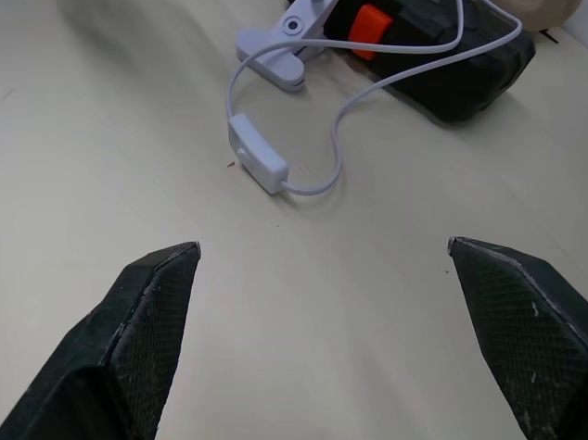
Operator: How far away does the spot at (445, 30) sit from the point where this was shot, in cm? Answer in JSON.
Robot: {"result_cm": 30.4}
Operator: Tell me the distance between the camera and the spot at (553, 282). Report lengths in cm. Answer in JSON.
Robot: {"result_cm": 7.0}
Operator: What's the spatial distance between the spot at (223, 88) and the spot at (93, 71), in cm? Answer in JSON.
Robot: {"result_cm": 9.6}
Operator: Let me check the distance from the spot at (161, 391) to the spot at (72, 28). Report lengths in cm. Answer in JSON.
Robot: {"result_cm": 32.0}
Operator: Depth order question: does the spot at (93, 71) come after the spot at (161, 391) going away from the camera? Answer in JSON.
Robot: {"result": true}
